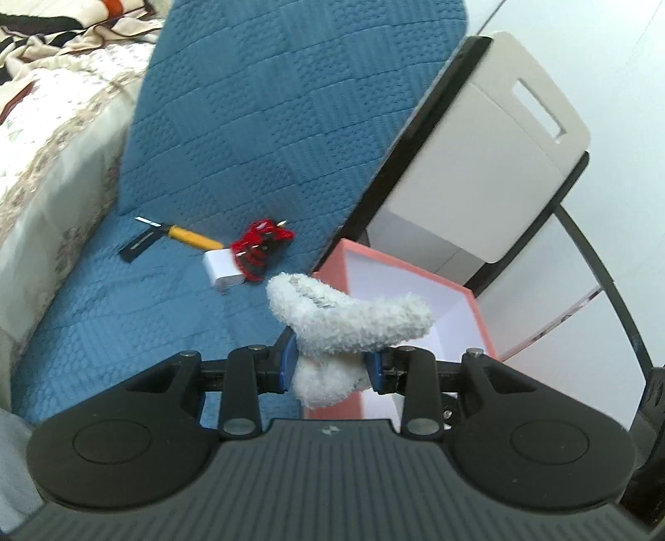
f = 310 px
**Question:** Does the fluffy white toy at (333, 326) miss out on being the less distant of it and the red-and-black toy at (266, 237) from the lens? Return JSON.
**Answer:** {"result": "no"}

**Question:** Assuming identical actual sizes, which would cover fewer pixels: the red-and-black toy at (266, 237) or the fluffy white toy at (333, 326)? Return JSON.
**Answer:** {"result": "the red-and-black toy"}

**Question:** Which way should I slide the crop box to centre the pink box at (458, 335), left or right? Return JSON.
**Answer:** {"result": "right"}

